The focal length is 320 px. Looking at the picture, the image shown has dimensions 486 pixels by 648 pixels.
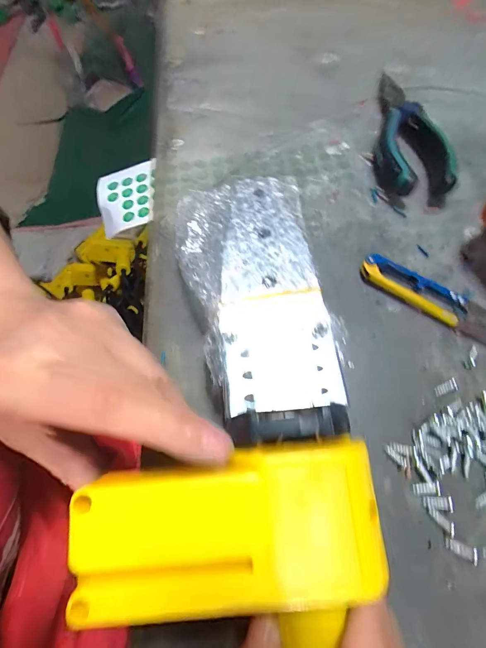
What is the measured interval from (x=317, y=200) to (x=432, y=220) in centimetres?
8.7

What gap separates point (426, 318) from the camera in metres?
0.207

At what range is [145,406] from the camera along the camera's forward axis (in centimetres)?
11.1

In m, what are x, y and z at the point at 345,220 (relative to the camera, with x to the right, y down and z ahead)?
(0.077, -0.078, 0.240)

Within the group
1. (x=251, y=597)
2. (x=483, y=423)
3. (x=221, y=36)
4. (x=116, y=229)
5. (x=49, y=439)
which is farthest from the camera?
(x=221, y=36)

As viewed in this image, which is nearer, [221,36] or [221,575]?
[221,575]

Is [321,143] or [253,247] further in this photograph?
[321,143]

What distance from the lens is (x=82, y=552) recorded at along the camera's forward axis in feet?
0.363

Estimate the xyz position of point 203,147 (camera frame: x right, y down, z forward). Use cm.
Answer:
(-3.5, -15.6, 28.0)

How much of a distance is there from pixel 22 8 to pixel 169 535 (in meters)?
2.636

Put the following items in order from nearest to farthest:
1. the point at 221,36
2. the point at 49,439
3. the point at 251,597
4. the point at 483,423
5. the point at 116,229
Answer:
the point at 251,597 → the point at 49,439 → the point at 483,423 → the point at 116,229 → the point at 221,36

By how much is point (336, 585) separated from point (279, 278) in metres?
0.138

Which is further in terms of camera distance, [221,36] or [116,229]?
[221,36]

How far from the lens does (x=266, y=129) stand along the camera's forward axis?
285mm

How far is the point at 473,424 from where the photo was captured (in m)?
0.176

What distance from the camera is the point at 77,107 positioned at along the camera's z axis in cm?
171.5

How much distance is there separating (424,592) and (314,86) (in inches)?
16.14

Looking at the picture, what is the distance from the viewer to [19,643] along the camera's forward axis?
183 millimetres

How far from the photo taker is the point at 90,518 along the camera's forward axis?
11.3 centimetres

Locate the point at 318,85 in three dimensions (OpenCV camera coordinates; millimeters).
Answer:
(78, -244, 326)

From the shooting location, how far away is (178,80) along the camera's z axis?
12.66 inches

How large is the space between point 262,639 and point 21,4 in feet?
8.781

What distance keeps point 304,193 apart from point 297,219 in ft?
0.220
